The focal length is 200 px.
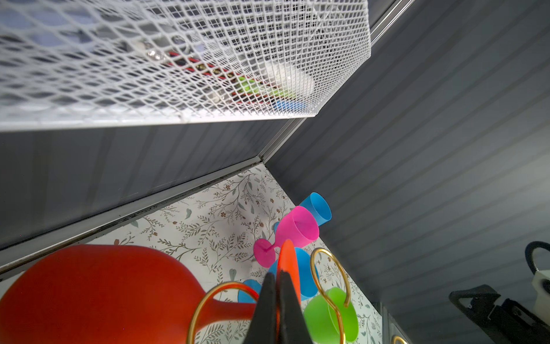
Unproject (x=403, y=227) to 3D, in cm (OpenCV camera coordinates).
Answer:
(44.6, 18.1, 67.4)

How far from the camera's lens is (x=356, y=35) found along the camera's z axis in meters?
0.191

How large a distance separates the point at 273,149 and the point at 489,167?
67.6 centimetres

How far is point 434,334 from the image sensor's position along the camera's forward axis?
2.327ft

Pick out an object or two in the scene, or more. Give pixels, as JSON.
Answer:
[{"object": "bowl", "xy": [96, 293]}, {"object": "ring", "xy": [207, 297]}]

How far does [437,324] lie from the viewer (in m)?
0.696

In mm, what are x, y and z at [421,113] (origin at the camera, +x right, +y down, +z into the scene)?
(439, -163, 582)

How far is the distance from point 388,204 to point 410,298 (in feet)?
1.152

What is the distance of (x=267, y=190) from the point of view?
715 mm

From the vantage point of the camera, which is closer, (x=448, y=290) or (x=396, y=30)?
(x=396, y=30)

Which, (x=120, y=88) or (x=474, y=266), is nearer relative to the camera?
(x=120, y=88)

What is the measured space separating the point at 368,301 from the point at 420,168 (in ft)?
1.585

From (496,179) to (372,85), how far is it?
421mm

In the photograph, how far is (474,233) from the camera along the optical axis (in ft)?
1.923

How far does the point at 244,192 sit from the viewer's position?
0.625 m

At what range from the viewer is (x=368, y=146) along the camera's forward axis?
66.9cm

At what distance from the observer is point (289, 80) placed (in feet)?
0.807

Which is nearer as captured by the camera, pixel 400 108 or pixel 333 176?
pixel 400 108
